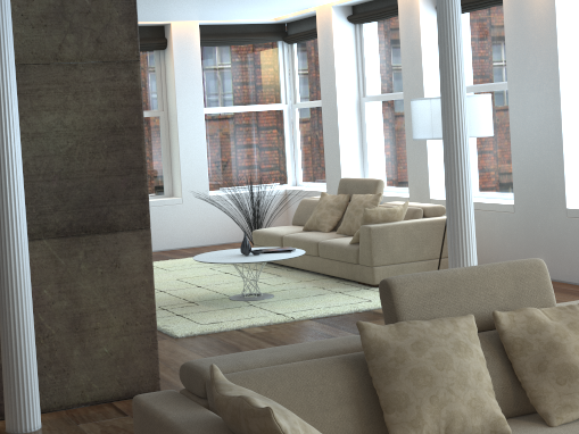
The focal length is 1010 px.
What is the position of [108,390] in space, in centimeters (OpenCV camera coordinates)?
(-107, 102, 594)

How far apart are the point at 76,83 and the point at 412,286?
8.57 ft

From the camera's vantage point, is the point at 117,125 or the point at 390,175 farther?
the point at 390,175

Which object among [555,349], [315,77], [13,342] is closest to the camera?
[555,349]

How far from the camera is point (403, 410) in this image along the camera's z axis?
146 inches

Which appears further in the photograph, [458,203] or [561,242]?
[561,242]

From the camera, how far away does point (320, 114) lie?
1366 centimetres

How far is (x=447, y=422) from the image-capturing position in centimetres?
373

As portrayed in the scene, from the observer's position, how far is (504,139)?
10.4 meters

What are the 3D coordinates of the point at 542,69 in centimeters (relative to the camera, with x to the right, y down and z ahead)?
(227, -134, 931)

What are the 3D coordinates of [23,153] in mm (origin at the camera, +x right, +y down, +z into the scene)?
(-1512, -356, 5621)

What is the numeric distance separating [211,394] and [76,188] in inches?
97.9

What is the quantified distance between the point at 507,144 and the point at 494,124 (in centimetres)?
29

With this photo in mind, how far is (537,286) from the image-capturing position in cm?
433

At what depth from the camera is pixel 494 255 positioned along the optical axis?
10.2 metres

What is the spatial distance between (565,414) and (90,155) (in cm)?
308

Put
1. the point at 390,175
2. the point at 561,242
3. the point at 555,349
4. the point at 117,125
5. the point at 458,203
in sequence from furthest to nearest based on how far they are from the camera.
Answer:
1. the point at 390,175
2. the point at 561,242
3. the point at 458,203
4. the point at 117,125
5. the point at 555,349

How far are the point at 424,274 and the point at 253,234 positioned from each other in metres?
7.56

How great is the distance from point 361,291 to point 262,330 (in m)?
1.67

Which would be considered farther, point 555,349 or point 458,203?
point 458,203

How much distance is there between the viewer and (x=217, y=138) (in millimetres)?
13875

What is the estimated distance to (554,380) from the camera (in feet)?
13.1

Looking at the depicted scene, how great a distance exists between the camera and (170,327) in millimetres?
8006
